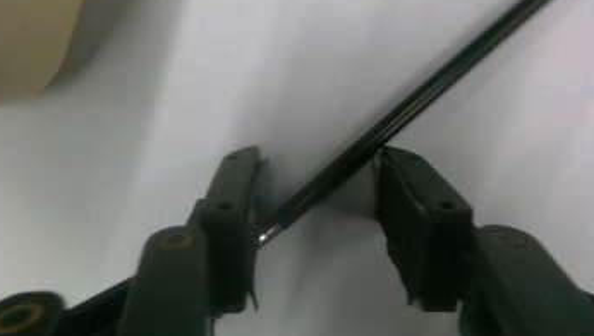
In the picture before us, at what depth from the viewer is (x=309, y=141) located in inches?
4.17

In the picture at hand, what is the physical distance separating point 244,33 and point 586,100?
0.099m

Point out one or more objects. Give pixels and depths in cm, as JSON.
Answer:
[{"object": "thin brush", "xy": [436, 91], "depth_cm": 10.3}]

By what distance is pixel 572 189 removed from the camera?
4.42 inches

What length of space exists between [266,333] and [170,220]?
0.151 feet

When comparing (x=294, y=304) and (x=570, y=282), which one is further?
(x=294, y=304)

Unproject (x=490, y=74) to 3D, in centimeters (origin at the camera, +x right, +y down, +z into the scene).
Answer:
(5.4, -2.6, 10.5)

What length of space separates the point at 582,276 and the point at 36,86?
0.544 ft

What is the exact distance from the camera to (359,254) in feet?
0.371

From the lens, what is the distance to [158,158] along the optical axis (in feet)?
0.344

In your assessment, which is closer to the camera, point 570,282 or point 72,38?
point 570,282

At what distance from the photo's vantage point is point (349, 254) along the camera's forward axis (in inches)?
4.44

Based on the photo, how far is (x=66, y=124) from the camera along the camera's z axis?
102mm

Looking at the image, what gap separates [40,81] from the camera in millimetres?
92

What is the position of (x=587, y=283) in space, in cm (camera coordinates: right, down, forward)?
(9.0, 3.6, 11.8)

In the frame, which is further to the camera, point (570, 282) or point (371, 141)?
point (371, 141)

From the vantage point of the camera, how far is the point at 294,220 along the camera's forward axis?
109 mm

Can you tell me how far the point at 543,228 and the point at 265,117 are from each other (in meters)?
0.090
